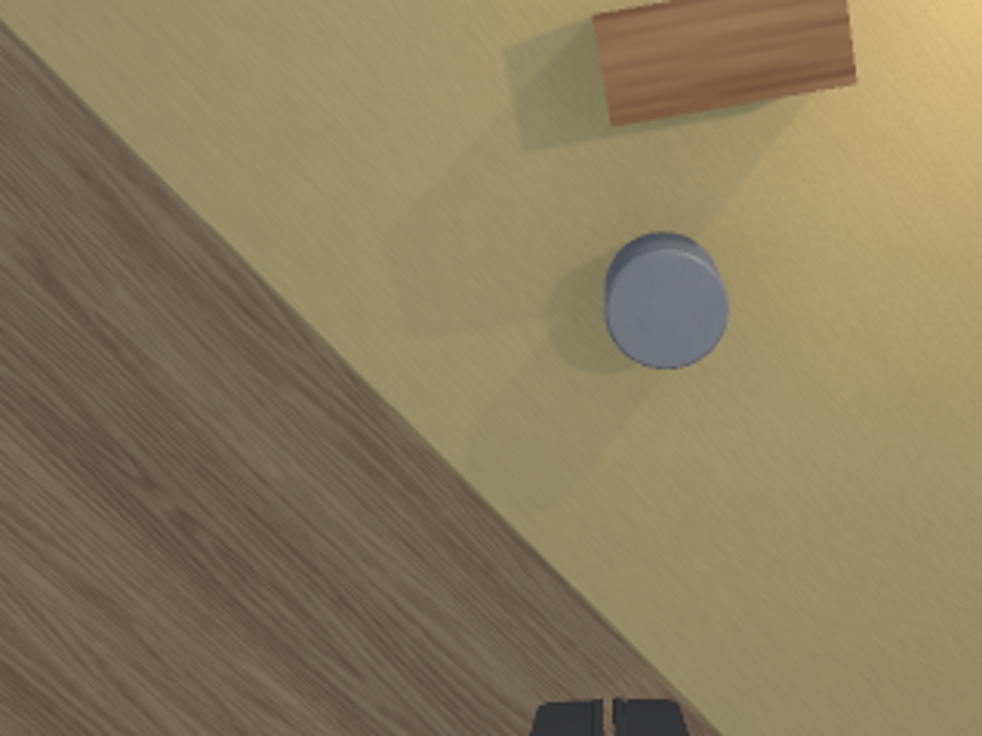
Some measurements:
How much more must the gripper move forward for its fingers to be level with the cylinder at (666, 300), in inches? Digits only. 8.0
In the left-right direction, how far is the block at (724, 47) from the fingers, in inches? 1.5 right
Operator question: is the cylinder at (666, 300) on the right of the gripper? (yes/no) Yes
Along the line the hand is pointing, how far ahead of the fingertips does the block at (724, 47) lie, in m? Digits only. 0.211
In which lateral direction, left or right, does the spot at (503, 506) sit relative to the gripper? left
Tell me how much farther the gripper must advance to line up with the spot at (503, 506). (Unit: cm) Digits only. 21.2
